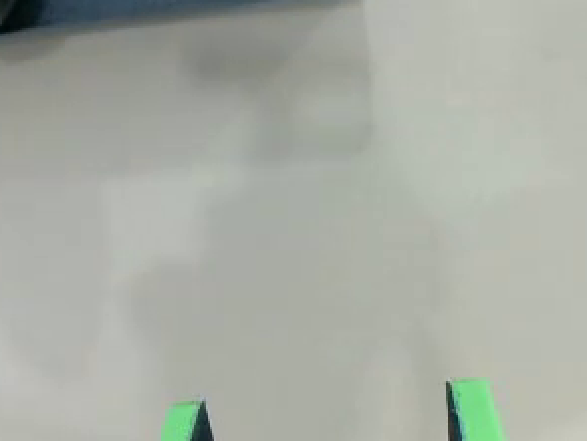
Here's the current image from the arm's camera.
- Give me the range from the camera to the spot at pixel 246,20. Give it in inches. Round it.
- 13 inches
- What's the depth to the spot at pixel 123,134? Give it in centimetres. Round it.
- 33 centimetres
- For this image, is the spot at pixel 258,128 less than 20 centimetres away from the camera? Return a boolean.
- false
